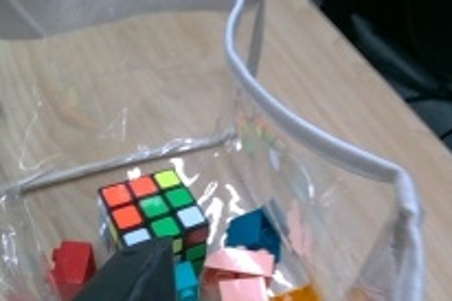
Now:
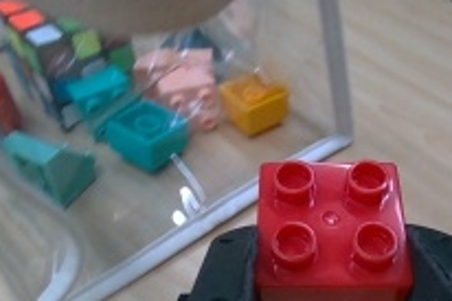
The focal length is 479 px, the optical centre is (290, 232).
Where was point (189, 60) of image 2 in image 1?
[251, 270]
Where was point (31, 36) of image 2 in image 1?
[127, 237]
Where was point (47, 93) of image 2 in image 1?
hidden
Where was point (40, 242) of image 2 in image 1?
out of view
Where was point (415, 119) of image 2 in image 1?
out of view
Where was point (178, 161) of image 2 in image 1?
out of view
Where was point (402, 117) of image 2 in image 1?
out of view
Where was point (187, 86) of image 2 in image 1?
out of view
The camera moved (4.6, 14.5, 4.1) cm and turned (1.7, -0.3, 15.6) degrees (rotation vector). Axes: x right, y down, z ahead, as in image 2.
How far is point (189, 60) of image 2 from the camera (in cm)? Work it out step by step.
Match in image 1: (251, 270)
Lens distortion: small
Without the rotation = (251, 270) rotated by (-1.7, 0.3, -15.6) degrees = (267, 293)
Shift in y = 293 - 60 = 233 px
Pixels from centre = 293 - 232 = 61 px
Depth = (focal length * move down - pixels from centre * move ahead) / shift = (479 * 14.5 - 61 * 4.1) / 233 = (6945.5 - 250.1) / 233 = 6695.4 / 233 = 28.7 cm
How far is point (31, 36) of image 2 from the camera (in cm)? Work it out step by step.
Match in image 1: (127, 237)
Lens distortion: small
Without the rotation = (127, 237) rotated by (-1.7, 0.3, -15.6) degrees = (139, 294)
Shift in y = 294 - 36 = 258 px
Pixels from centre = 294 - 232 = 62 px
Depth = (focal length * move down - pixels from centre * move ahead) / shift = (479 * 14.5 - 62 * 4.1) / 258 = (6945.5 - 254.2) / 258 = 6691.3 / 258 = 25.9 cm
